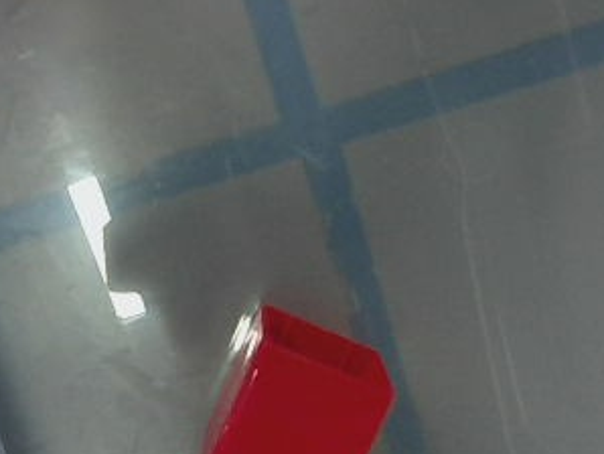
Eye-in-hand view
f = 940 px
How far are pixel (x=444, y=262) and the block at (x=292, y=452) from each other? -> 0.062 m
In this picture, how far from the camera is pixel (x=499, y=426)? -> 0.242 m
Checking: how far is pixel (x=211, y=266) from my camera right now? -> 0.230 m
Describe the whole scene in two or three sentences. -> A grey, slightly shiny surface is crossed by two blue stripes that meet in the upper middle of the view. A glossy red object with straight edges sits at the bottom, partly cut off by the edge of the photo. There is a bright white reflection on the left, and faint scratches or lines run down the right side.
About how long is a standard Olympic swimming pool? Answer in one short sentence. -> An Olympic swimming pool is 50 metres long.
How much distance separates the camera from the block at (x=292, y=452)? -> 0.203 m
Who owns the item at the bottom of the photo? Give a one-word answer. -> Unknown
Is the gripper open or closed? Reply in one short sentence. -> I can't tell, because no gripper fingers are clearly visible in the photo.
